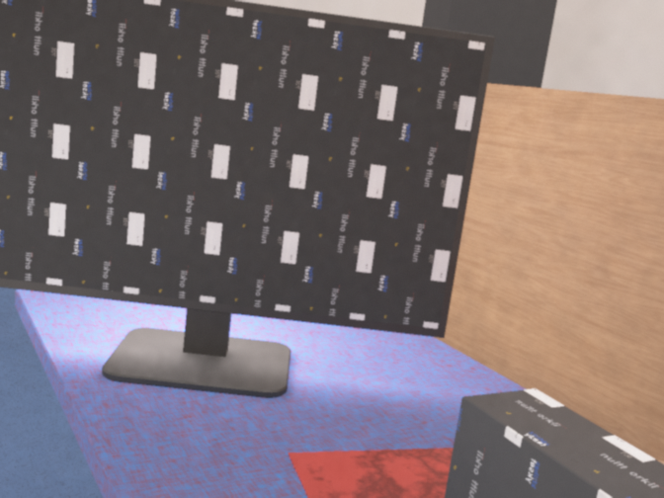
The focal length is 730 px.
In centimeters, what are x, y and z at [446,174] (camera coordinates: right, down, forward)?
(13.8, -9.0, 88.0)

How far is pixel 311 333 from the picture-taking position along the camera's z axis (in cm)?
109.8

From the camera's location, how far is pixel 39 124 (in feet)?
2.814

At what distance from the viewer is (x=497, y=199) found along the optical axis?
1.362 metres

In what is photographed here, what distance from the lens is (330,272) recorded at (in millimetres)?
903

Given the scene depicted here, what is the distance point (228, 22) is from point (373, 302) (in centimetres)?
37.7

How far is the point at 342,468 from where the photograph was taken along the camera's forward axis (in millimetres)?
713

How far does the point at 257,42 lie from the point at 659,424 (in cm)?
79.2

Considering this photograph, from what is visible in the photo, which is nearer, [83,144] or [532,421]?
[532,421]

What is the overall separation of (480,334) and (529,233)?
22.9 cm

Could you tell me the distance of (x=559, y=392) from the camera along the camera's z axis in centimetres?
123.4

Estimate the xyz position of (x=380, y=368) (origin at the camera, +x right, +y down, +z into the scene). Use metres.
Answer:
(0.067, 0.163, 0.994)

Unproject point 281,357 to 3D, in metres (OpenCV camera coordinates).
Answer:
(-0.067, 0.142, 0.959)

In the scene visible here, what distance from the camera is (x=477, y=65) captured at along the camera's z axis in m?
0.853

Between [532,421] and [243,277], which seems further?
[243,277]

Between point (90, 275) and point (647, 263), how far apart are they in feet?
2.607

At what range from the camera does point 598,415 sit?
3.828 ft

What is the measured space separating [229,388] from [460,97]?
437 millimetres

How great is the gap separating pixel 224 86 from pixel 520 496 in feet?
1.977

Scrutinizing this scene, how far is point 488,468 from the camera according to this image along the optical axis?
0.423 m
